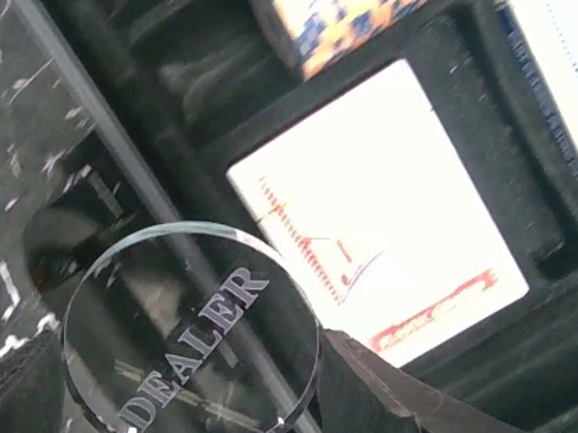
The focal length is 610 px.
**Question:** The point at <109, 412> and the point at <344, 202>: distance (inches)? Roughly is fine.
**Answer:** Approximately 4 in.

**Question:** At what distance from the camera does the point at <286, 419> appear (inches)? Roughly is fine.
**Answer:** Approximately 6 in.

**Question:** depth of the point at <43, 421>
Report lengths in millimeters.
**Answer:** Approximately 113 mm.

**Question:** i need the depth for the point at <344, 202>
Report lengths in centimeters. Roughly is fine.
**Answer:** Approximately 20 cm.

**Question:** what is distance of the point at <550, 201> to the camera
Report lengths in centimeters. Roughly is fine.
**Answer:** Approximately 23 cm.

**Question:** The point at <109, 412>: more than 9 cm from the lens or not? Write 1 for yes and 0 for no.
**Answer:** 1

